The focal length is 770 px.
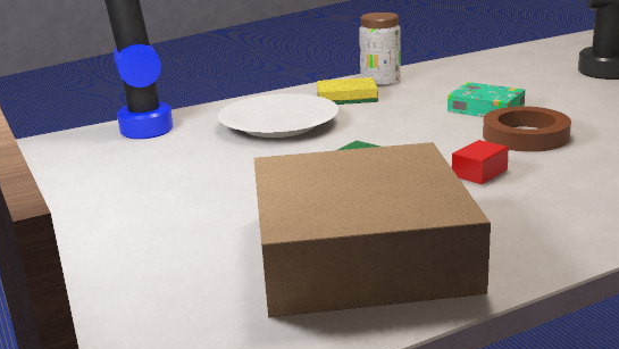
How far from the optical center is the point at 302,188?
738 mm

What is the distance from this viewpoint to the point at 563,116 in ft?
3.369

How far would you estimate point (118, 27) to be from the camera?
105.3 centimetres

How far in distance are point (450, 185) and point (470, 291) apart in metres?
0.105

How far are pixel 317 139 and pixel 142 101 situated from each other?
253mm

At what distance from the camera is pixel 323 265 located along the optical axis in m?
0.651

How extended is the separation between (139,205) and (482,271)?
1.368 ft

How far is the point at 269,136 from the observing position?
1.078 m

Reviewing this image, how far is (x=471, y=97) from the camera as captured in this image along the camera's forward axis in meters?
1.114

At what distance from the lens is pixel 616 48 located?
124.7 centimetres

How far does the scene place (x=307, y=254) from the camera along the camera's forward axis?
64.5 cm

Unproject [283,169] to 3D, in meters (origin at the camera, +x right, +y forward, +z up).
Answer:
(-0.026, 0.783, 0.005)

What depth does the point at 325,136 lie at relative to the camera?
1072 mm

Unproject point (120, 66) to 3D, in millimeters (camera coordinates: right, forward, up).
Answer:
(-255, 1058, 146)

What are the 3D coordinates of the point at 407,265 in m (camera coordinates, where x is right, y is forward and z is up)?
(0.084, 0.659, -0.078)
